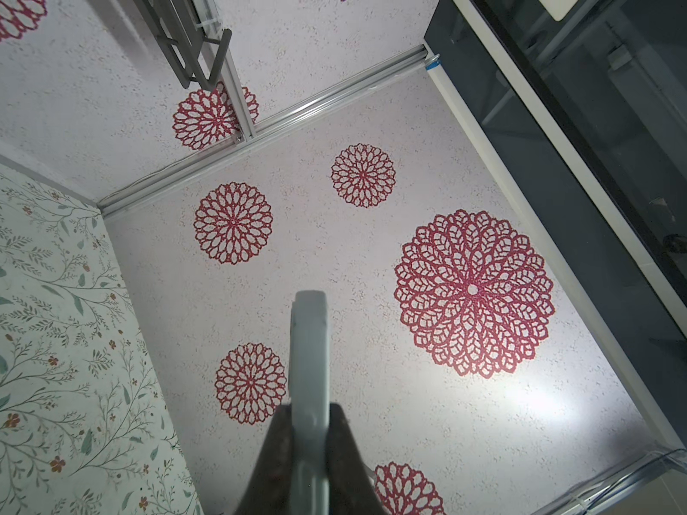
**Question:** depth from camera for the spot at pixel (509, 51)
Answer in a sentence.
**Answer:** Its depth is about 183.5cm.

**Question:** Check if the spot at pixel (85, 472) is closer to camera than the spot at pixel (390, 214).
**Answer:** yep

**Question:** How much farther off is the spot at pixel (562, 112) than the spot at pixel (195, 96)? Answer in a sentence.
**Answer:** Depth difference is 120.0cm.

